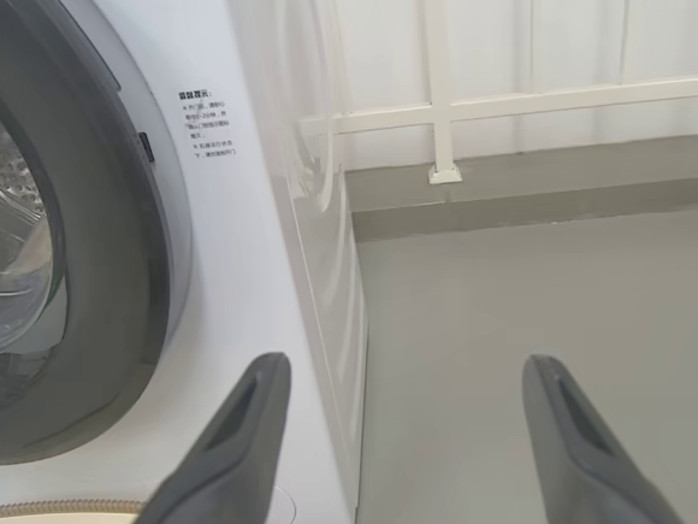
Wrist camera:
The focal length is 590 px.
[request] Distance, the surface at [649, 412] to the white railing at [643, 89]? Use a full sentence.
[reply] The segment joining the surface at [649, 412] and the white railing at [643, 89] has a length of 0.691 m.
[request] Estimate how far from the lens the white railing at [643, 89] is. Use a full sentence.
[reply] Relative to the camera, the white railing at [643, 89] sits at a depth of 1.099 m.
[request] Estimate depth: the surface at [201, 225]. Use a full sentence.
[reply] From the look of it, the surface at [201, 225] is 0.439 m from the camera.
